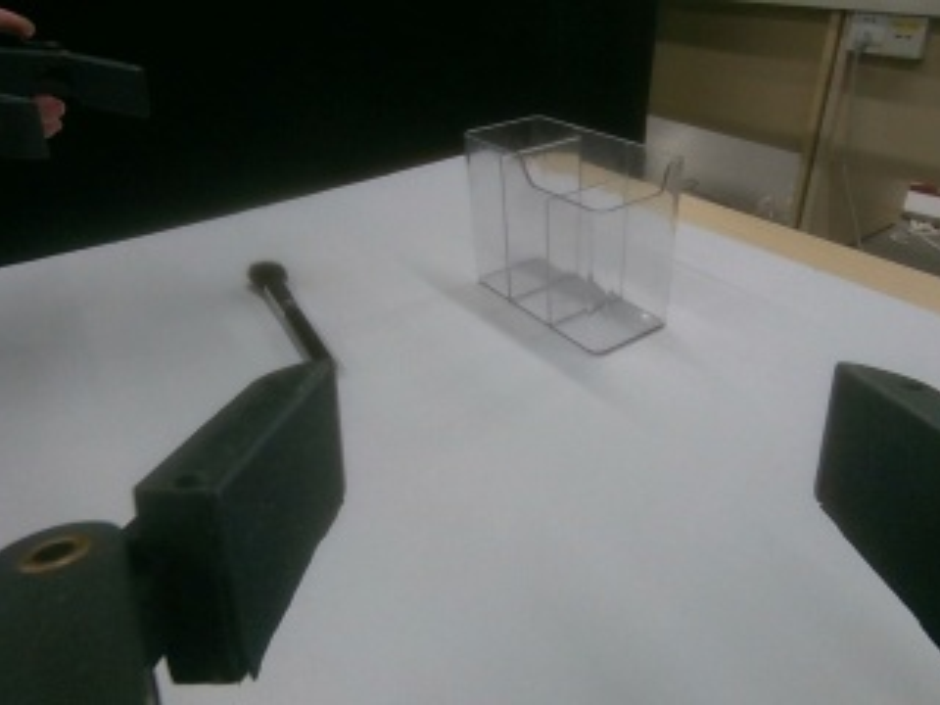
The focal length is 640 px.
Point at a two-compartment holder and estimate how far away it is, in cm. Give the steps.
Location: (530, 165)
Edges: (556, 330), (576, 128)
Span in pixels = sqrt((576 - 556)^2 + (330 - 128)^2) = 203 px
True span ≈ 12.4 cm
Distance = focal length * true span / span in pixels = 640 * 12.4 / 203 = 39.1 cm
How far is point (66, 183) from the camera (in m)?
0.704
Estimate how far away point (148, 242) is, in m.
0.521
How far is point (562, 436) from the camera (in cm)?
30.8
